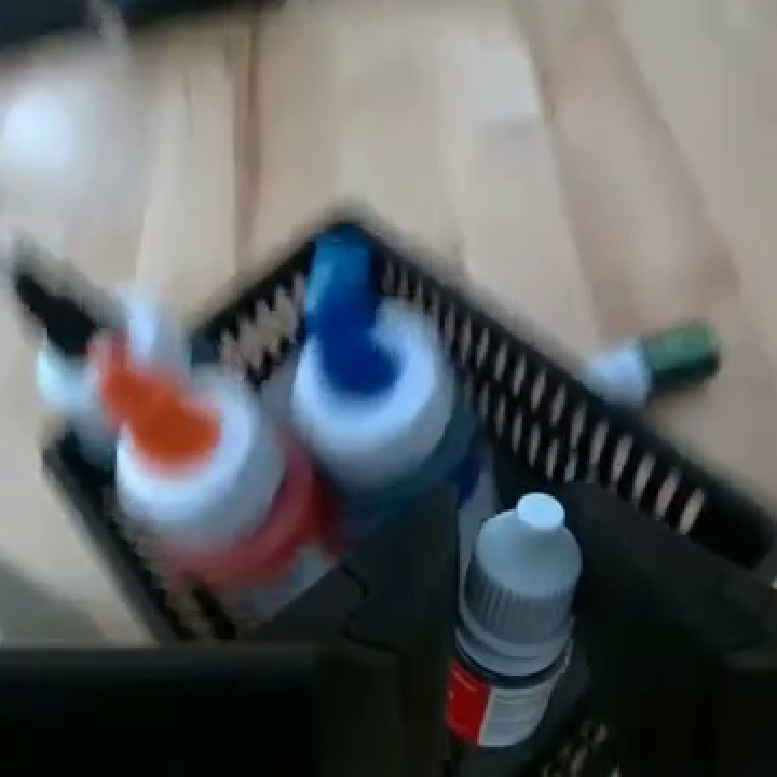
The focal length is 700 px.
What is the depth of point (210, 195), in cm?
31.5
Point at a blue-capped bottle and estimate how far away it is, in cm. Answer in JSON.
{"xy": [380, 411], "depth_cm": 12.5}
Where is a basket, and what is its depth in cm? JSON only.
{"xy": [566, 439], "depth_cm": 18.6}
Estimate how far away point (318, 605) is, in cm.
6.7
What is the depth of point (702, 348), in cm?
20.9
